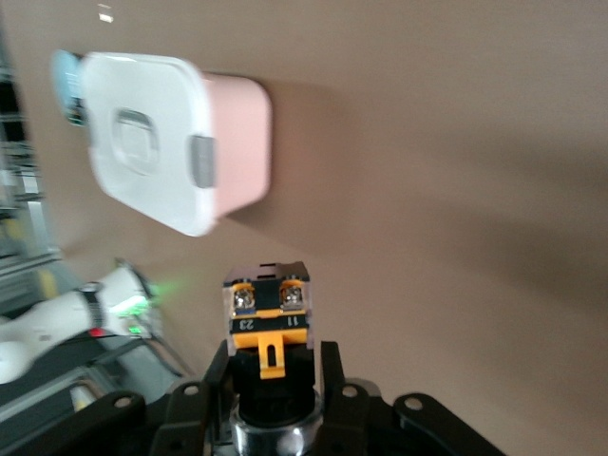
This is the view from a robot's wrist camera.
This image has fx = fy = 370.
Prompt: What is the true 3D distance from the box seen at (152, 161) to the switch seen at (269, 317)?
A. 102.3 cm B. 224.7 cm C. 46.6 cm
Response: C.

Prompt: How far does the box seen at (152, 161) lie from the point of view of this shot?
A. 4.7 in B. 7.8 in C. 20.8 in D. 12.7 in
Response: C.

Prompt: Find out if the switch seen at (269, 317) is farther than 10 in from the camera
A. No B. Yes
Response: A.

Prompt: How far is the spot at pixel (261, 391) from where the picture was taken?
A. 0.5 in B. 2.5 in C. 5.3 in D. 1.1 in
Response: C.

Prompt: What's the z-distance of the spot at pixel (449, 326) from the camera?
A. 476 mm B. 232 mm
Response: A.

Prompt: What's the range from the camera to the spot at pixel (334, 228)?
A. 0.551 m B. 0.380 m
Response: A.

